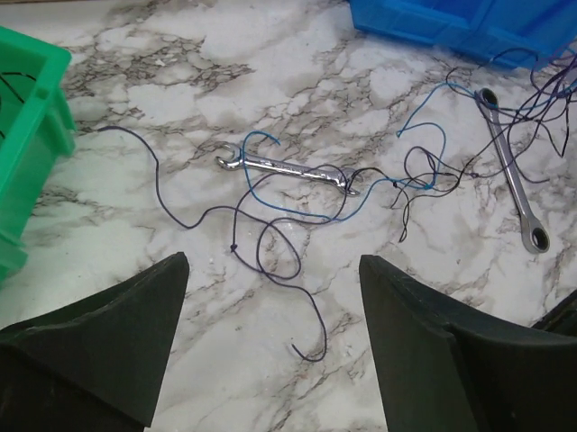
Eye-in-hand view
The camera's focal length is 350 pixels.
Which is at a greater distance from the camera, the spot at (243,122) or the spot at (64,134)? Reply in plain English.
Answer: The spot at (243,122) is deeper.
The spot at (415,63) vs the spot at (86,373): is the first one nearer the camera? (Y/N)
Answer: N.
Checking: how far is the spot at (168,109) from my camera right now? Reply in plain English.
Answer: Close to 12 inches.
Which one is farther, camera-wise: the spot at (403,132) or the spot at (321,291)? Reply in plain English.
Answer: The spot at (403,132) is the more distant one.
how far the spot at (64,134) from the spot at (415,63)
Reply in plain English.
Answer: About 16 inches.
